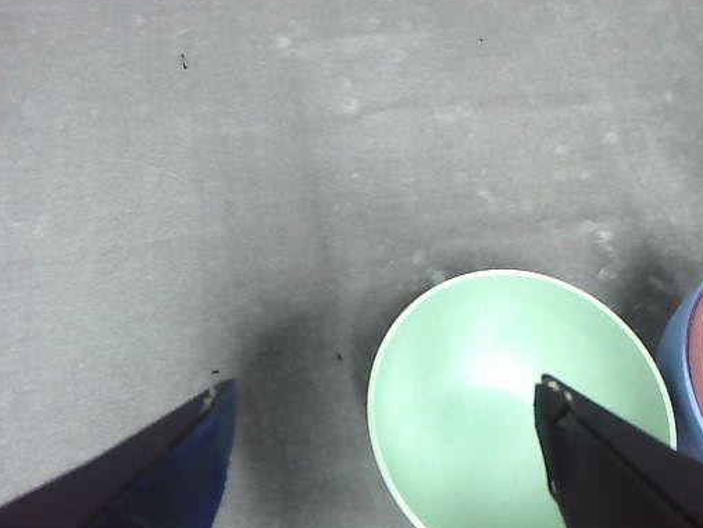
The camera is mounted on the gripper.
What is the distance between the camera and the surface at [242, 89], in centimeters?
49.1 cm
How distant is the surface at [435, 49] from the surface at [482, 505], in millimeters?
359 mm
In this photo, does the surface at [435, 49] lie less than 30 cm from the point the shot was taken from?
no
